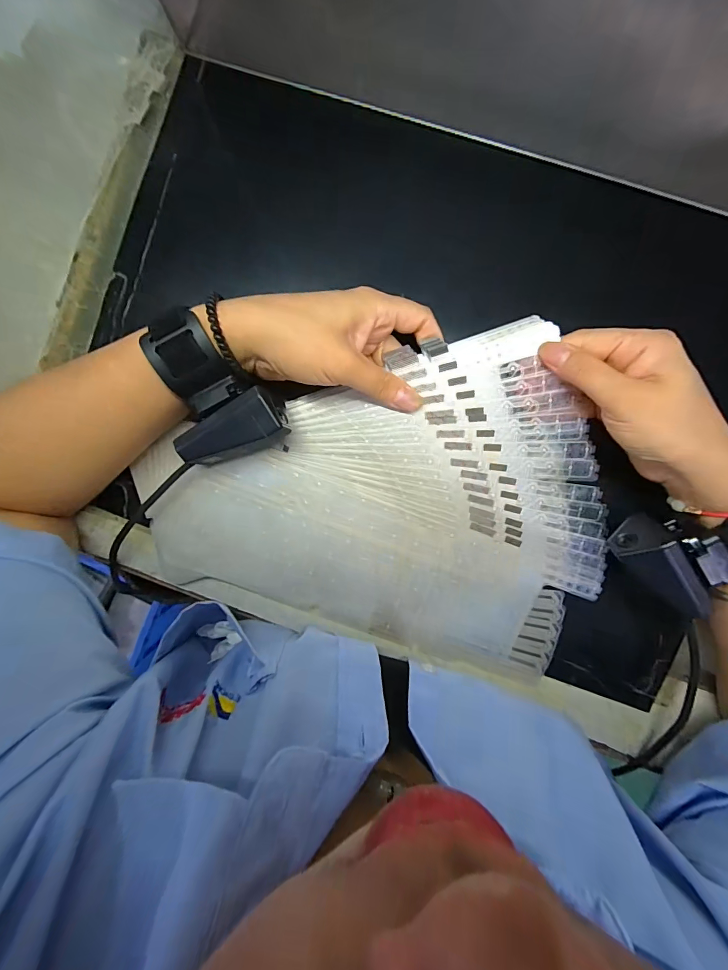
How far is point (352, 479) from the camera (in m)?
0.26
